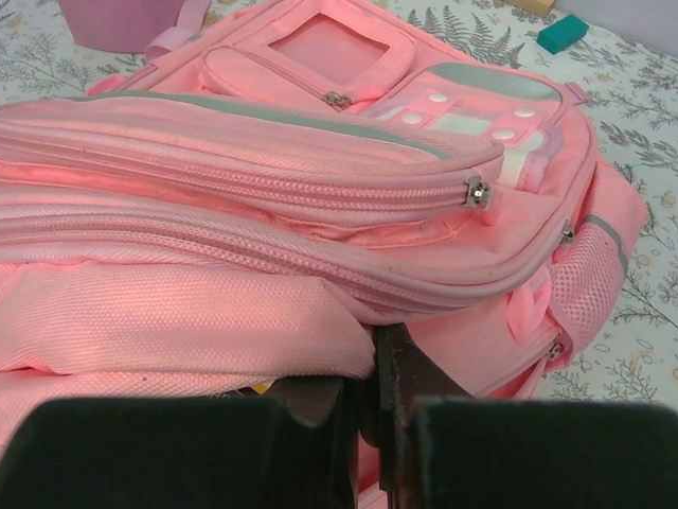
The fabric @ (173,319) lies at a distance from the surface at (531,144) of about 8 inches.
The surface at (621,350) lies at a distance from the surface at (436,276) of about 10 inches.
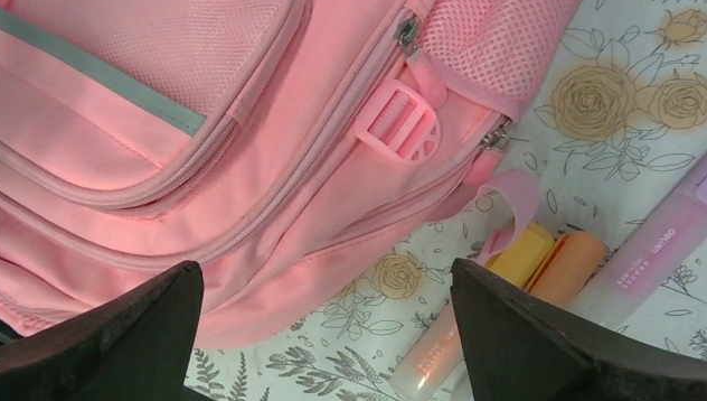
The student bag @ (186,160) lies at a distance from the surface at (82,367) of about 5 inches.
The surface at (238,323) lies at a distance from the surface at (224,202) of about 3 inches.
